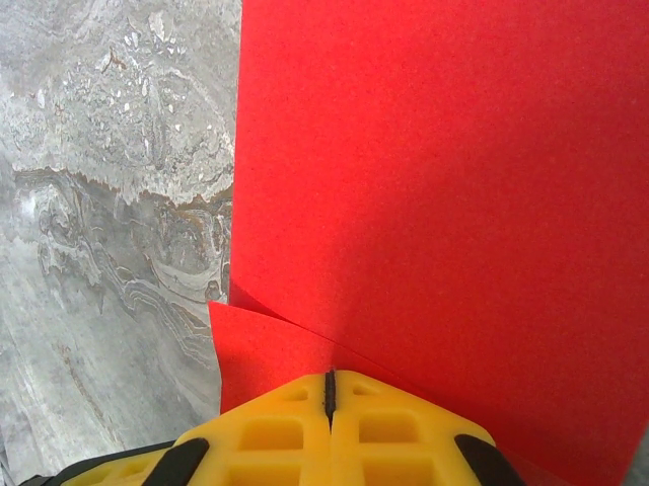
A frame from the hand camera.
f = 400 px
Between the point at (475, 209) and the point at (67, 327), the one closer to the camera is the point at (475, 209).
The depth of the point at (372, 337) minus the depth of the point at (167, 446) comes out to -43 mm.
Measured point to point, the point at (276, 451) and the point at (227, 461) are 7 mm apart.
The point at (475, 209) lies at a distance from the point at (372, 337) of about 36 mm.
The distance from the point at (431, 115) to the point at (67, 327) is 254 mm.
